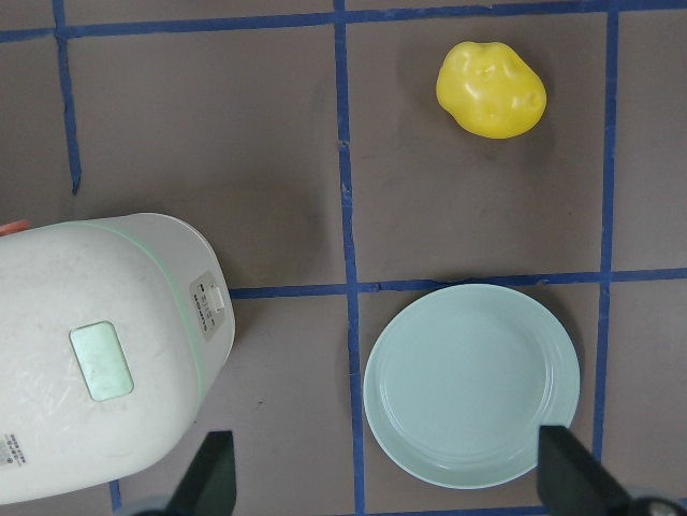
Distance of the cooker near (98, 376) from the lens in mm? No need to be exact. 287 millimetres
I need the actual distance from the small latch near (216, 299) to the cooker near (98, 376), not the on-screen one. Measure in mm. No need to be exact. 118 millimetres
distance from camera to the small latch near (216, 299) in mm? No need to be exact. 392 millimetres
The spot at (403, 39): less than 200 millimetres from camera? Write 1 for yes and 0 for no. 0
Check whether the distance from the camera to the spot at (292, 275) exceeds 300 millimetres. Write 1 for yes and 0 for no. 1
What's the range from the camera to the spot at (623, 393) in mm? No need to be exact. 489 millimetres
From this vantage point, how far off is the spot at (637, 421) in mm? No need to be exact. 494 millimetres
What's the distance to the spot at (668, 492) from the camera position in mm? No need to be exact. 506 millimetres
